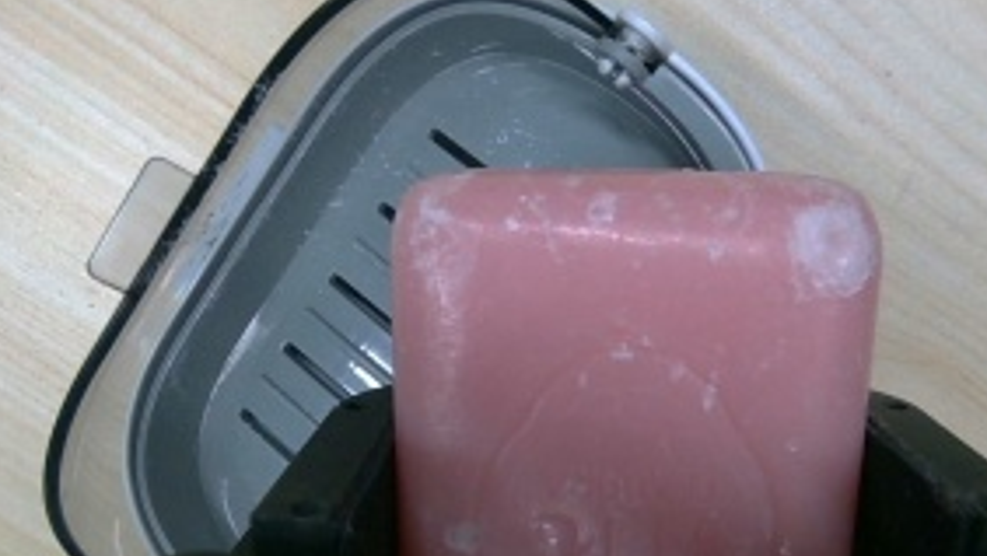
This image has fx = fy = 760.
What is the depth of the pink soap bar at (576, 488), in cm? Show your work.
True size ≈ 4.6 cm
Endpoints: (404, 487), (856, 492)
Size in the image = √((856 − 404)² + (492 − 487)²) = 452 px
Distance from the camera = focal length × true size ÷ size in the image = 760 × 4.6 ÷ 452 = 7.7 cm
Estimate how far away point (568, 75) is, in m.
0.140
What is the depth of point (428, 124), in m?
0.139
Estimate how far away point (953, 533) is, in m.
0.070
